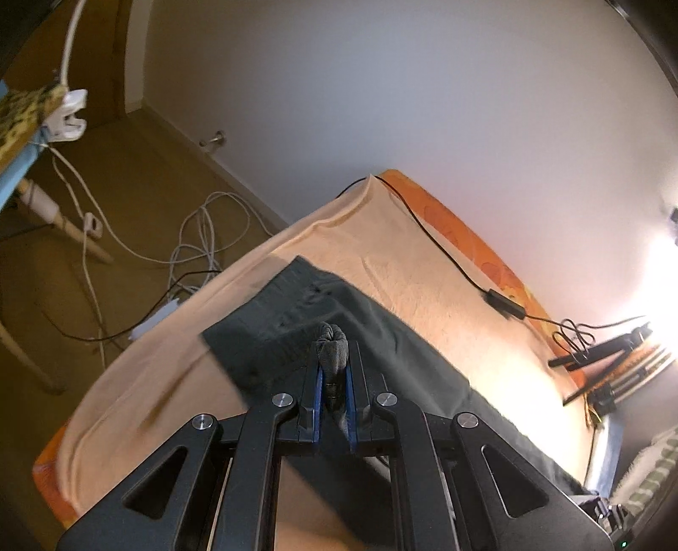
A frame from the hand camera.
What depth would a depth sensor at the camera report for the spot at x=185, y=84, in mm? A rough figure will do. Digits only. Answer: 482
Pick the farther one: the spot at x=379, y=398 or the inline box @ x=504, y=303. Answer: inline box @ x=504, y=303
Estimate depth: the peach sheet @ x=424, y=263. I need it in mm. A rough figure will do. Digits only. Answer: 269
